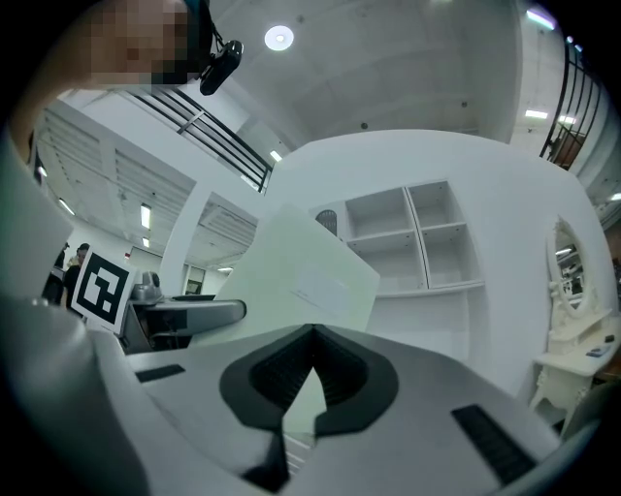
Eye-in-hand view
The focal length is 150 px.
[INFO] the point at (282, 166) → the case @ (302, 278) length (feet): 8.9
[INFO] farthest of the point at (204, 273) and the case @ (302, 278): point at (204, 273)
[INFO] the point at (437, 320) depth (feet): 2.1
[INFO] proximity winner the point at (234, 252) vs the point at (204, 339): point at (204, 339)
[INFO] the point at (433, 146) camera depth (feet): 3.3
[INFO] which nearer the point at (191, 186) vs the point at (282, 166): point at (191, 186)
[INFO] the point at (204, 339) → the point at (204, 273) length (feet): 25.8
